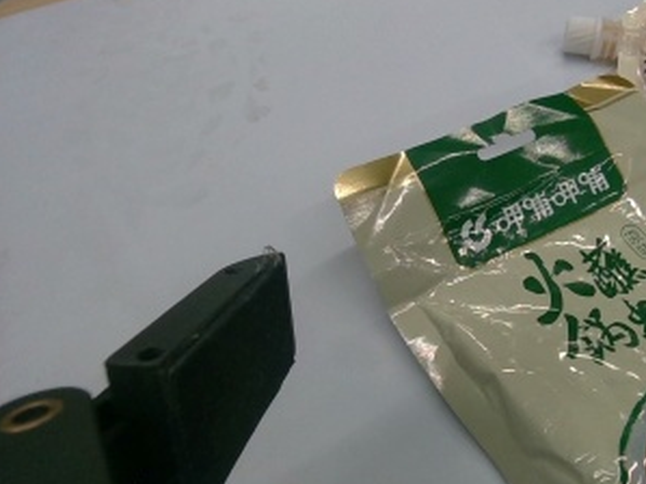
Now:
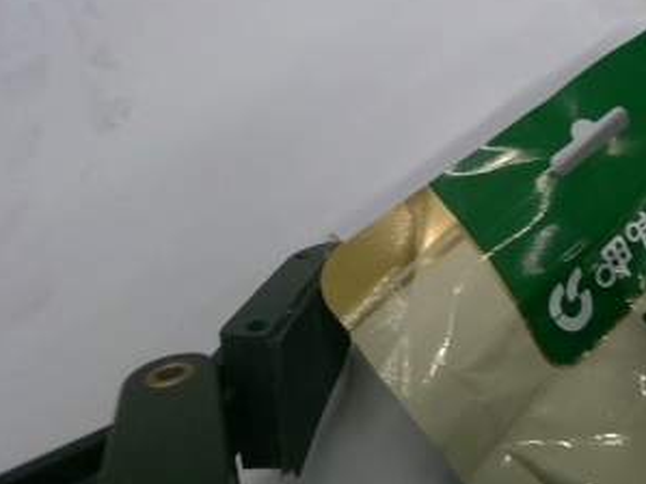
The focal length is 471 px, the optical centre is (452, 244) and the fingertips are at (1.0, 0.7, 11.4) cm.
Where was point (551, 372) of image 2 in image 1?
[457, 268]
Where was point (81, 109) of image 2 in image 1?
[243, 109]
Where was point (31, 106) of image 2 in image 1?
[219, 105]
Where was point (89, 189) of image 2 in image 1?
[237, 148]
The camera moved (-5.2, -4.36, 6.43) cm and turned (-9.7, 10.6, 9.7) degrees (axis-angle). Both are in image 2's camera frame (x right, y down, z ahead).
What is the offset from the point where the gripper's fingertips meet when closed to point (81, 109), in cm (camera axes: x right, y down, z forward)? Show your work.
In image 1: (243, 109)
Lens distortion: small
With the camera's turn undone = (243, 109) rotated by (9.7, -10.6, -9.7) degrees = (77, 49)
Shift in y = 49 - 109 = -60 px
Pixels from centre = 49 - 244 = -195 px
Depth = (focal length * move down - pixels from centre * move ahead) / shift = (471 * (-4.36) - (-195) * 6.43) / (-60) = (-2053.56 - (-1253.85)) / (-60) = -799.71 / (-60) = 13.3 cm
Right of the camera ~ -10.6 cm
Down from the camera ~ -3.9 cm
From the fingertips = (right, down, depth) - fingertips = (-10.6, -3.9, 13.3) - (1.0, 0.7, 11.4) = (-11.6, -4.6, 1.9) cm
Between the fingers? no
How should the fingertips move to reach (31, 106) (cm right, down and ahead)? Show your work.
In image 1: (219, 105)
Lens distortion: small
With the camera's turn undone = (219, 105) rotated by (9.7, -10.6, -9.7) degrees = (44, 47)
Shift in y = 47 - 106 = -59 px
Pixels from centre = 47 - 244 = -197 px
Depth = (focal length * move down - pixels from centre * move ahead) / shift = (471 * (-4.36) - (-197) * 6.43) / (-59) = (-2053.56 - (-1266.71)) / (-59) = -786.85 / (-59) = 13.3 cm
Right of the camera = (x - centre x) * depth / focal length = (31 - 452) * 13.3 / 471 = -11.9 cm
Down from the camera = (y - centre y) * depth / focal length = (106 - 244) * 13.3 / 471 = -3.9 cm
From the fingertips = (right, down, depth) - fingertips = (-11.9, -3.9, 13.3) - (1.0, 0.7, 11.4) = (-12.9, -4.6, 1.9) cm
Between the fingers? no
